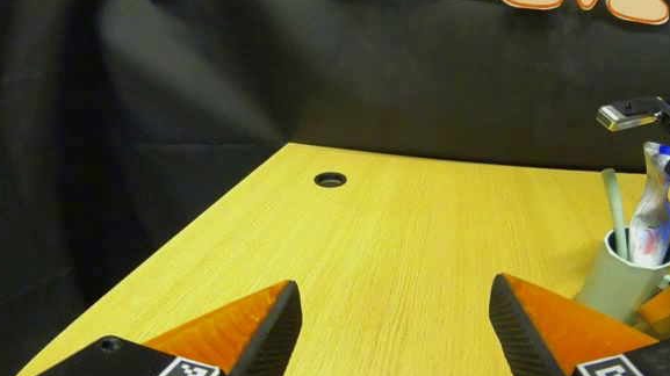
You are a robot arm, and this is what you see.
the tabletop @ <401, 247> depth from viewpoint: 17.4 in
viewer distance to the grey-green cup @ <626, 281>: 9.7 in
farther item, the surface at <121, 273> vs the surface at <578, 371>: The surface at <121, 273>
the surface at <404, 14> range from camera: 20.7 in
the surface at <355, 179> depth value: 23.8 in
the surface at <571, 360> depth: 3.1 in
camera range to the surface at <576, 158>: 23.8 in
